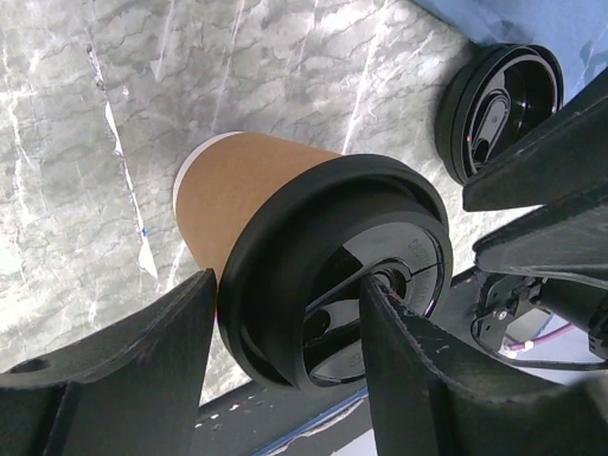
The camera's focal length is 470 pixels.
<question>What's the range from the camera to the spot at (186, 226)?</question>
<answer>19.2 centimeters</answer>
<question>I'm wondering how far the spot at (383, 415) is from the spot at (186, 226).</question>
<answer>11.9 centimeters</answer>
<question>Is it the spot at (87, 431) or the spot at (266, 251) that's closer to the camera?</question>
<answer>the spot at (87, 431)</answer>
